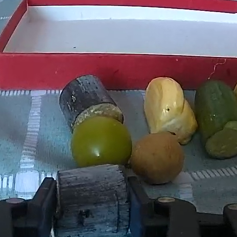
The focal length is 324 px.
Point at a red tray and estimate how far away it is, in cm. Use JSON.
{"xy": [136, 69], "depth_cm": 25.1}
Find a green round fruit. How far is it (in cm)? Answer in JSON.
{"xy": [101, 141], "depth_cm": 17.0}
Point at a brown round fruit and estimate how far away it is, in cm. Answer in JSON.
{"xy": [156, 157], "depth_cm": 16.9}
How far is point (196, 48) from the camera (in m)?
0.339
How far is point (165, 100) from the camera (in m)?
0.200
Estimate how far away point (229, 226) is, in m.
0.083
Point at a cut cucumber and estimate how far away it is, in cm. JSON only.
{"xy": [220, 118], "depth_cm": 18.4}
